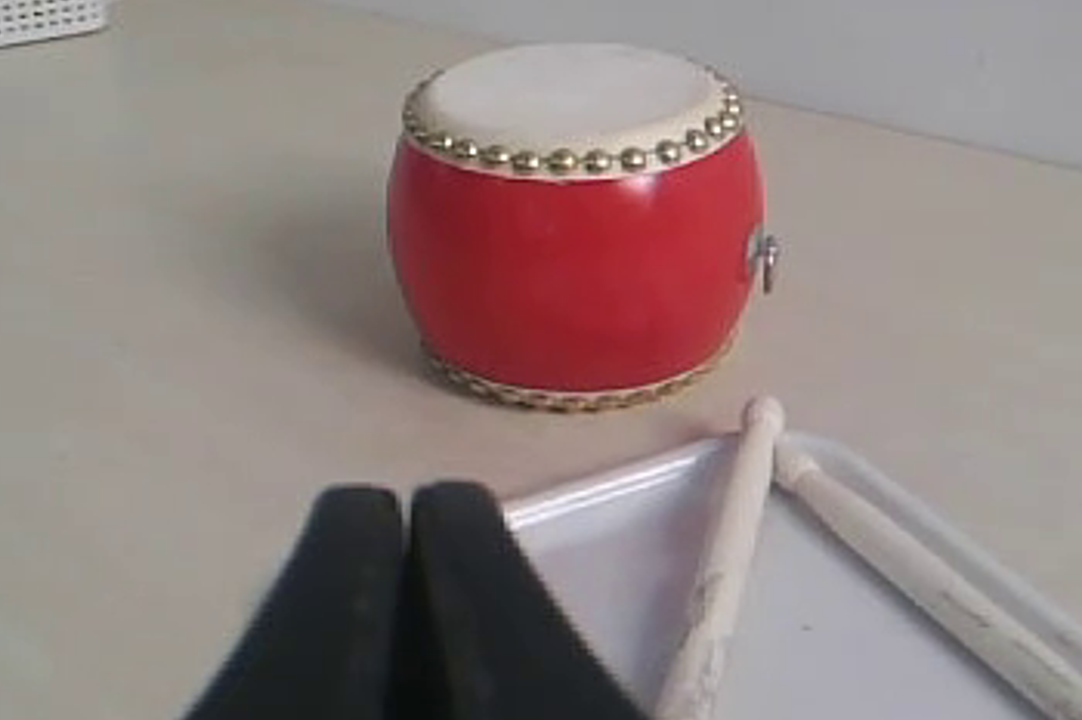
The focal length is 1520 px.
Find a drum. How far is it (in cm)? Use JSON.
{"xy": [585, 248], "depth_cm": 51.4}
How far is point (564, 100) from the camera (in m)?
0.549
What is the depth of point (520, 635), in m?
0.092
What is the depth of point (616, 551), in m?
0.469
